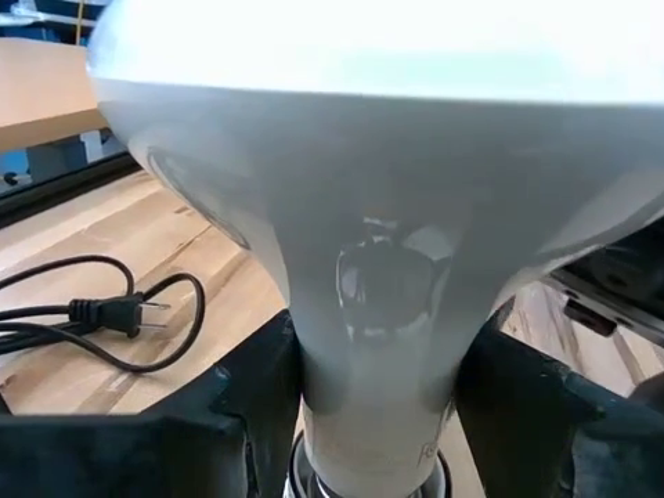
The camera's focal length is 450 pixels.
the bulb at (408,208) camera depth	51 millimeters.
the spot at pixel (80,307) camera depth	268 millimeters.
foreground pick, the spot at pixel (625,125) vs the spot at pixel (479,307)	The spot at pixel (625,125).
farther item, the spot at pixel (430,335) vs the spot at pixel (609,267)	The spot at pixel (609,267).
